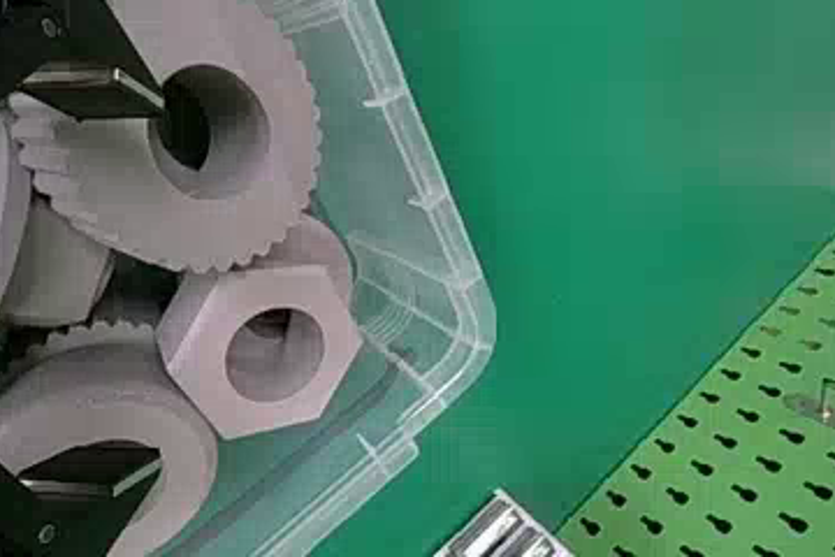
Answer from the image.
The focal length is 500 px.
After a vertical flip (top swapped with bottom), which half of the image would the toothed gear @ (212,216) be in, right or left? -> left
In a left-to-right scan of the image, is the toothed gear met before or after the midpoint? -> before
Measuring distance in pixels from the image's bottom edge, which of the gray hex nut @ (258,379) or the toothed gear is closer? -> the gray hex nut
